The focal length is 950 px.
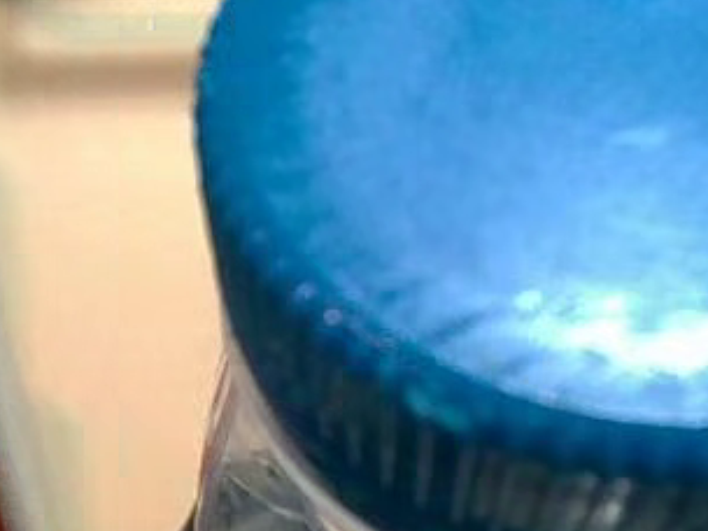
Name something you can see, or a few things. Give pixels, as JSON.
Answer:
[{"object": "blue cap", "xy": [639, 182]}]

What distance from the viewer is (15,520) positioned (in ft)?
2.471

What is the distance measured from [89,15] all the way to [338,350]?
53.0cm

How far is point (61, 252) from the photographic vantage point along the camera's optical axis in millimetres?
623

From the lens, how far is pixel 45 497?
73.2cm

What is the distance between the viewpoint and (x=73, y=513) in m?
0.742

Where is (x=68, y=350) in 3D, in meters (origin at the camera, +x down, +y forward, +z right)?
(0.060, 0.663, -0.195)

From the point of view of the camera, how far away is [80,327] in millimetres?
654

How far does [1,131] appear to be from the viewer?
578 mm

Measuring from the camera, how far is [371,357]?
55 mm

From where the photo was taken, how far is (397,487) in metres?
0.060

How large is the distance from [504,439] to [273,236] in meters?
0.019

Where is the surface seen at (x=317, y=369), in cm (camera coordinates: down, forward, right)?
(0.6, 5.8, -0.2)
